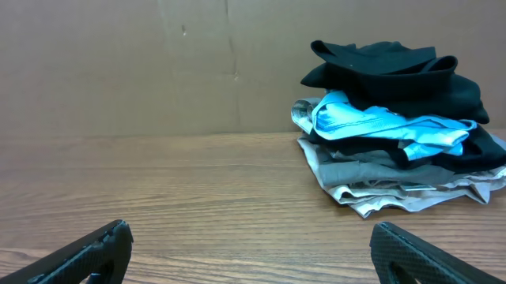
To center the cloth at (392, 77) on the tool axis, the gripper moves 0.16 m right and 0.02 m up.
Measured at the fingertips, my distance to the light blue garment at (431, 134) is 0.32 m.
The distance from the camera to the cloth at (392, 77) is 0.29 m.
